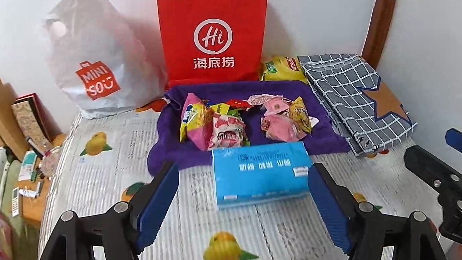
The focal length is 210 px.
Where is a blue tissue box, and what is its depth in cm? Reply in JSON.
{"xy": [264, 172], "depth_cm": 28.7}
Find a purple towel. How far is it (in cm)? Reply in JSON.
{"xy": [324, 141], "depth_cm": 36.9}
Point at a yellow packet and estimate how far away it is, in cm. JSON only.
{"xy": [281, 68], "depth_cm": 54.6}
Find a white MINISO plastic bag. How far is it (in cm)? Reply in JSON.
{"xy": [97, 62], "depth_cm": 33.2}
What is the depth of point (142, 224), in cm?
6.7
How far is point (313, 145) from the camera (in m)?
0.369
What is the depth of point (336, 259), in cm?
22.6
